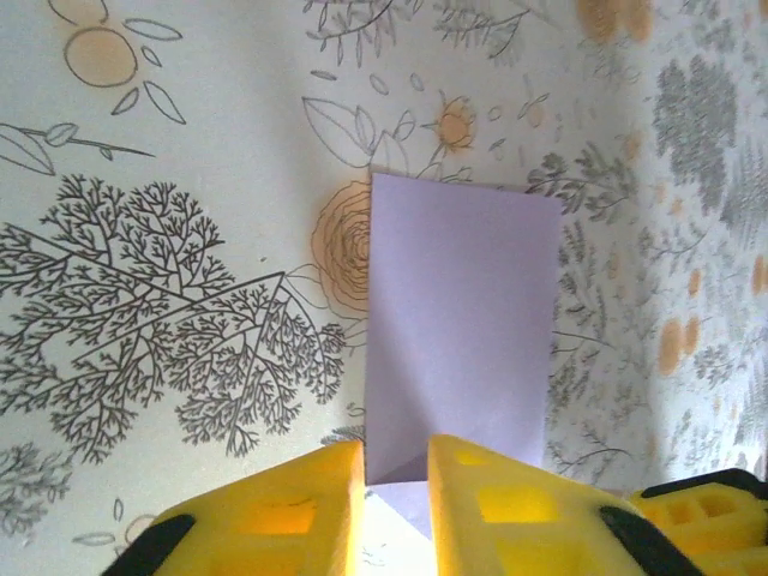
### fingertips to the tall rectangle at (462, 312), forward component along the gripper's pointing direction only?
8.0 centimeters.

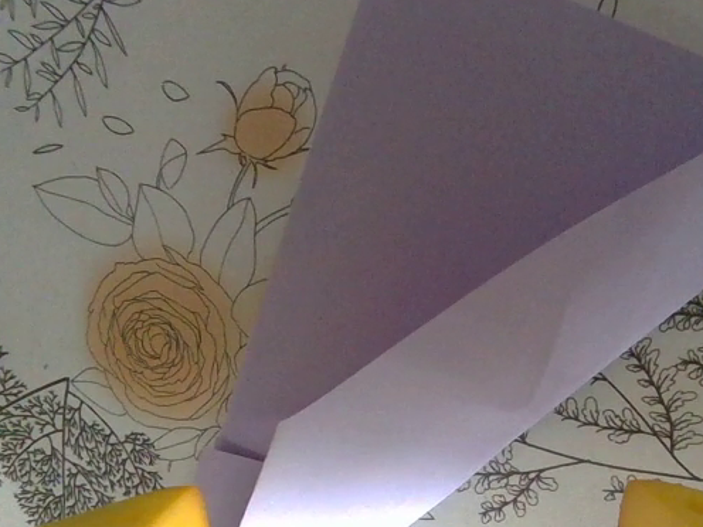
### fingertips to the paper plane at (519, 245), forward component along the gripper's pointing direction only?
2.8 centimeters.

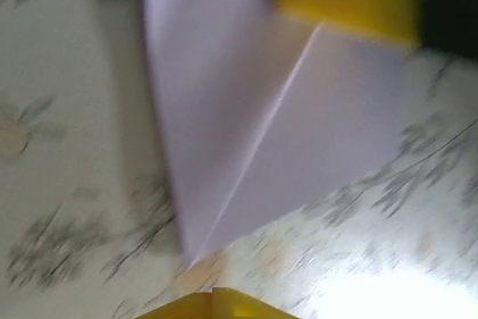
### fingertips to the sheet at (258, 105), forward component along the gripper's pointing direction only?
4.6 centimeters.

